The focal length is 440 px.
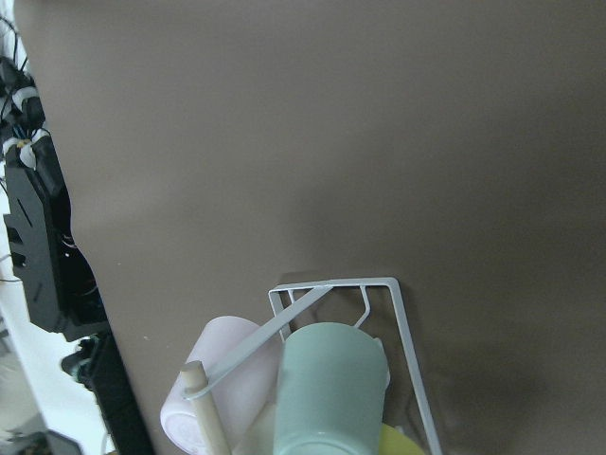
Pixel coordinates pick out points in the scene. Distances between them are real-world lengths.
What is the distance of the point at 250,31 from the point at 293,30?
0.044 meters

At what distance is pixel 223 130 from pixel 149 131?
110 mm

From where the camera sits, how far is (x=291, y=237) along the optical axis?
1.358ft

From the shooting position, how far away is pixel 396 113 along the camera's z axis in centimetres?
33.0

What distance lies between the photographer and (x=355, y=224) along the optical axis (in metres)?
0.373

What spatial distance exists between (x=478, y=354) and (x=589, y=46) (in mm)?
224

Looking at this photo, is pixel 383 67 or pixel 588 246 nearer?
pixel 588 246

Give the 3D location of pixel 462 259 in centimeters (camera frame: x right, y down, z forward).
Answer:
(11.9, 2.2, 33.0)

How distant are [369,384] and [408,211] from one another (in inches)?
5.46

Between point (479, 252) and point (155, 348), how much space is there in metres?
0.444

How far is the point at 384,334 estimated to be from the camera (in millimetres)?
383

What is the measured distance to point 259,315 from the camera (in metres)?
0.464

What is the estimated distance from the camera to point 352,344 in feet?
0.928

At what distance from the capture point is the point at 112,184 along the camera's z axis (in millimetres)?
544

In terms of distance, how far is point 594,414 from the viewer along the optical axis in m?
0.308

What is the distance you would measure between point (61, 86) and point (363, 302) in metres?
0.459

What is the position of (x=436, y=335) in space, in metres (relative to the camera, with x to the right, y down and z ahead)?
(0.108, 0.085, 0.358)

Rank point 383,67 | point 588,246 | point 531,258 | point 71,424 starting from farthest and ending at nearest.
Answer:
point 71,424 > point 383,67 > point 531,258 > point 588,246

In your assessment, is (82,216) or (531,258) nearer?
(531,258)

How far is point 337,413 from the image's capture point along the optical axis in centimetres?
24.4

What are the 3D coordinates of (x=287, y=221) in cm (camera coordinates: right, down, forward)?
(-1.5, -0.8, 41.1)

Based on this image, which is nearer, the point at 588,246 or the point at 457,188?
the point at 588,246

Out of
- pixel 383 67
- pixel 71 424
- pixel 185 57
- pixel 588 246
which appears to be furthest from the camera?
pixel 71 424
